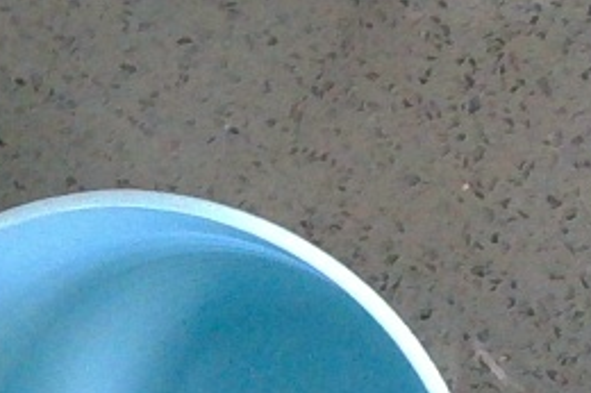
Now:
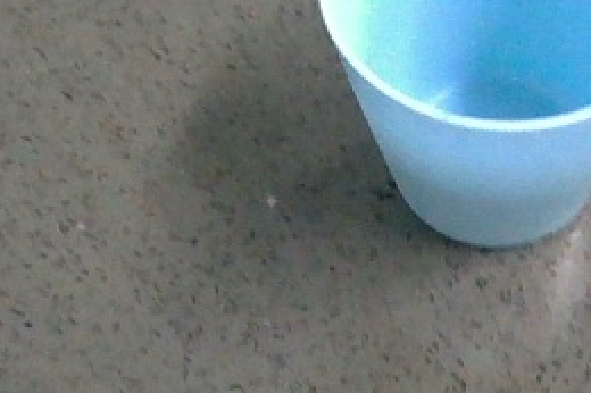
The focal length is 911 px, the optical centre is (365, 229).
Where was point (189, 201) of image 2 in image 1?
out of view
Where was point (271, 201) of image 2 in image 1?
out of view
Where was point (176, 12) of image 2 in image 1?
out of view
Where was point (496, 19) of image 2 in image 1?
out of view
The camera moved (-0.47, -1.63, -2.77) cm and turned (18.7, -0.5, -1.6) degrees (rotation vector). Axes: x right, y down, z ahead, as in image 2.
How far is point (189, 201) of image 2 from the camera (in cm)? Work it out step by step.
In image 1: out of view, so can't triangulate
Depth ≈ 25.5 cm
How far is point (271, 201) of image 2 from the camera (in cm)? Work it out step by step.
In image 1: out of view, so can't triangulate
Depth ≈ 25.3 cm
